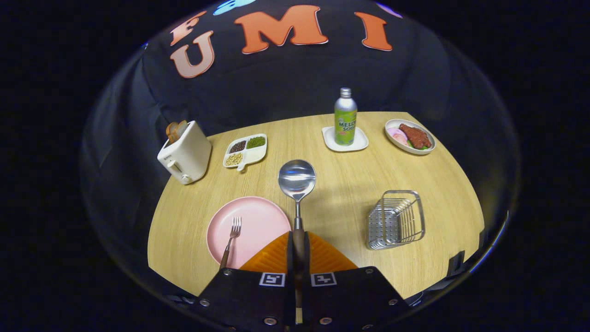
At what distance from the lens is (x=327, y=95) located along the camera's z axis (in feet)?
1.951

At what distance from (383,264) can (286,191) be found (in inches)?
10.15

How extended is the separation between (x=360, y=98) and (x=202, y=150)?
0.734 metres

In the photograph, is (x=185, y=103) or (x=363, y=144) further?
(x=185, y=103)

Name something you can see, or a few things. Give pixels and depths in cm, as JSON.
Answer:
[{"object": "toaster", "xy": [185, 153], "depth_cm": 37.2}, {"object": "pink plate", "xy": [258, 216], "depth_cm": 32.8}, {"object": "spoon", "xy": [297, 179], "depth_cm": 16.0}]

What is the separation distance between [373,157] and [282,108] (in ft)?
1.651

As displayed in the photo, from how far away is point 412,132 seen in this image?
0.404 m

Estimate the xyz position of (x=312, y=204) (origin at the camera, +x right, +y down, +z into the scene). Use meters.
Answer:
(0.032, 0.085, 0.342)

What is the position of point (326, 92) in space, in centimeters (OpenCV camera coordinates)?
(12.3, -40.8, 58.4)

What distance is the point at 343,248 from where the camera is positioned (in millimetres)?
253

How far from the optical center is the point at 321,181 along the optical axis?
0.385m

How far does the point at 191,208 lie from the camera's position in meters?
0.378

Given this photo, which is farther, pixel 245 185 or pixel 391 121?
pixel 391 121

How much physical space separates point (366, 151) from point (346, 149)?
6.3cm

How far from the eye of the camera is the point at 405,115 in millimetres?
546

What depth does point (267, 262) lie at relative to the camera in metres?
0.084

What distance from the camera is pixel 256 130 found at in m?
0.638

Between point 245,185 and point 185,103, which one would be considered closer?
point 245,185
